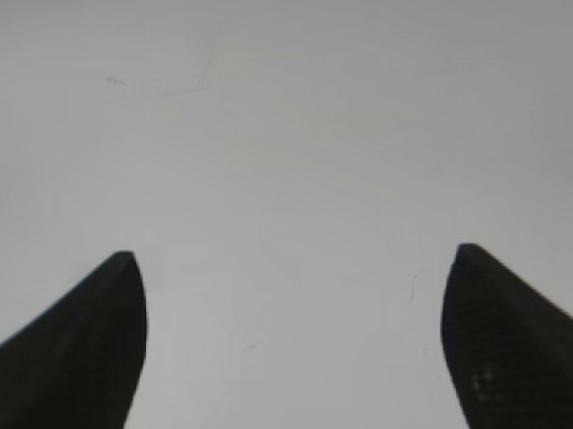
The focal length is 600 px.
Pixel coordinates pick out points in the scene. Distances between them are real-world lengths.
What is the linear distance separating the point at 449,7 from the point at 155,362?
35.2 centimetres

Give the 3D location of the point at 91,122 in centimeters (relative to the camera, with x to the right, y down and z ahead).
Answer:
(-13.4, -6.4, 41.2)

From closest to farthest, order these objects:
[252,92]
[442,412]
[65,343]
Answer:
[65,343] < [442,412] < [252,92]

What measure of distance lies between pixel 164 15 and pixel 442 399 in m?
0.349

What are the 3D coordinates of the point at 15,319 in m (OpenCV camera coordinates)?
(-0.147, 0.056, 0.336)

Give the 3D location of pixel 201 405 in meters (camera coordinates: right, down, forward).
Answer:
(-0.043, 0.096, 0.311)

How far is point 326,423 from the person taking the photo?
305 mm

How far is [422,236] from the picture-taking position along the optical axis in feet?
1.182

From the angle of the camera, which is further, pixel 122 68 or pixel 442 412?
pixel 122 68

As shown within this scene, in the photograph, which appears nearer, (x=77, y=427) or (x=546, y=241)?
(x=77, y=427)

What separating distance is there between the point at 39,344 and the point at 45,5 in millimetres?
464

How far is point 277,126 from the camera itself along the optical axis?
0.408 meters

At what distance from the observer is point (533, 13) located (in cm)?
46.9

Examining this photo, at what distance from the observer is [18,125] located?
1.348ft

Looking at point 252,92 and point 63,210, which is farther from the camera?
point 252,92

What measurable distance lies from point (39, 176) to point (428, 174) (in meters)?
0.250

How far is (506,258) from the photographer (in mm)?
352

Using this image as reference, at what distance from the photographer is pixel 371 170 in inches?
15.25

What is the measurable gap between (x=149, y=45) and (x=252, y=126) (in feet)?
0.381

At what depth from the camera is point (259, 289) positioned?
0.343 metres

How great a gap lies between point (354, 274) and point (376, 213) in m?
0.045

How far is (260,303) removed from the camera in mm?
339

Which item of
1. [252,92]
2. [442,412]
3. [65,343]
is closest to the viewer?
[65,343]
